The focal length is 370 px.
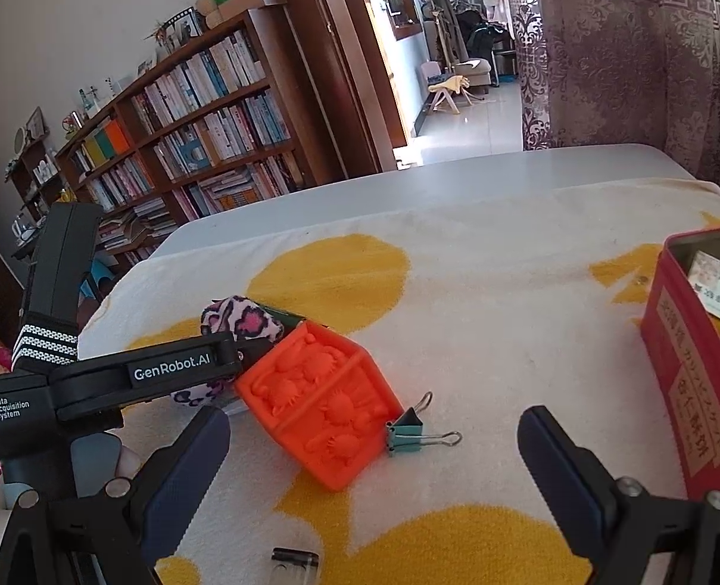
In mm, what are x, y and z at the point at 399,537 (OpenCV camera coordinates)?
(16, 106, 133)

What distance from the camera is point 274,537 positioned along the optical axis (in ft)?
0.481

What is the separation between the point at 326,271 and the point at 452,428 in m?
0.185

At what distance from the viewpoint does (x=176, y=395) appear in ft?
0.713

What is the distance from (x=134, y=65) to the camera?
1.228m

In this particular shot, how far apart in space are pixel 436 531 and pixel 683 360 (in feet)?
0.447

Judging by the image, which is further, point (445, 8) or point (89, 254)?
point (445, 8)

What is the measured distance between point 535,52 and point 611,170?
0.650ft

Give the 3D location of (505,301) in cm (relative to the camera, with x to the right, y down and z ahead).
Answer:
(9.3, 0.5, 22.3)

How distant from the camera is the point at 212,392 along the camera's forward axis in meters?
0.217

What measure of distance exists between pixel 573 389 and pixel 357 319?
14.9cm

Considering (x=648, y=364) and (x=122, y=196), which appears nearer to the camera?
(x=648, y=364)

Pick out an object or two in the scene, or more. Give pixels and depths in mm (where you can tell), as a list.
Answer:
- tin (688, 395)
- orange block (321, 401): 145 mm
- binder clip (408, 433): 158 mm

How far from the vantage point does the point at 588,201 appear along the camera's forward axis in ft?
0.918

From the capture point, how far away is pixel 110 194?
169.7 centimetres

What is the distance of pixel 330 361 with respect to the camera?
153mm

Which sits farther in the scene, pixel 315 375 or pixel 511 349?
pixel 511 349

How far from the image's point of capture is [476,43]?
3.075 metres
